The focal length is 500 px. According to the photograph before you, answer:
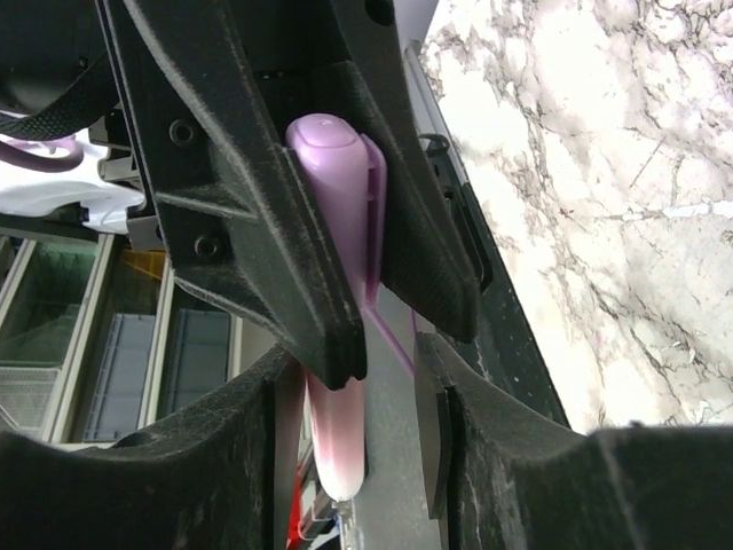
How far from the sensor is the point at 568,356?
0.313 meters

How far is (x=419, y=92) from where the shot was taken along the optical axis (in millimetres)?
604

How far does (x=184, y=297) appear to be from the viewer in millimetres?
2375

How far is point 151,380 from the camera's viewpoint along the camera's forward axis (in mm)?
2009

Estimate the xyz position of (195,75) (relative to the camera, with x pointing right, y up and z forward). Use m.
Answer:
(-0.033, 0.039, 0.097)

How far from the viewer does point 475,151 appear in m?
0.454

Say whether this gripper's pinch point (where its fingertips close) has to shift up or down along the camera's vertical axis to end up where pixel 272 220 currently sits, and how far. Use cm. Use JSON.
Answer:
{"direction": "up", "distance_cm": 2.9}

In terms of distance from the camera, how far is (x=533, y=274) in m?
0.357

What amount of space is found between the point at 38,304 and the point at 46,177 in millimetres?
2273

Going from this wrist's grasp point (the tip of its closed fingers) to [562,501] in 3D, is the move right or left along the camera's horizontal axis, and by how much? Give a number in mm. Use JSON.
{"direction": "right", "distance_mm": 19}

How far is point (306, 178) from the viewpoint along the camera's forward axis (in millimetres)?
95

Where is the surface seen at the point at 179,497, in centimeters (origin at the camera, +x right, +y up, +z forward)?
(-2.1, -2.5, 5.6)

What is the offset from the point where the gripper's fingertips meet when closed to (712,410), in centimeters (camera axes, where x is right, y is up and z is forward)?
(15.9, -4.3, 6.8)

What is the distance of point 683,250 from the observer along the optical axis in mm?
239

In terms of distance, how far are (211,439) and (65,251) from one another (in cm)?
275.6

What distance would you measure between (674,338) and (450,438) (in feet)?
0.681

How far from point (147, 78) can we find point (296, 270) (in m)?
0.070

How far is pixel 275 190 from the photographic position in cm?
9.1

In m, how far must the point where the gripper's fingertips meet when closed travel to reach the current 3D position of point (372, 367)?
0.556

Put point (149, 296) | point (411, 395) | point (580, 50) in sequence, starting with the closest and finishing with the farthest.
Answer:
point (580, 50)
point (411, 395)
point (149, 296)

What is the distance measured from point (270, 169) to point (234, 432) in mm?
46

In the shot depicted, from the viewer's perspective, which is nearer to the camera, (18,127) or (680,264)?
(18,127)

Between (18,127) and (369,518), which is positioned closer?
(18,127)

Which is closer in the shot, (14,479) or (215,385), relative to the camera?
(14,479)

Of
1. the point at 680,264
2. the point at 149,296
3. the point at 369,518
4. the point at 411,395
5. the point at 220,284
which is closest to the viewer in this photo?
the point at 220,284

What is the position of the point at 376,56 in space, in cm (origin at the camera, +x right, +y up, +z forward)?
(0.2, 4.9, 11.2)

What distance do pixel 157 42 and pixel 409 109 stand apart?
0.172 feet
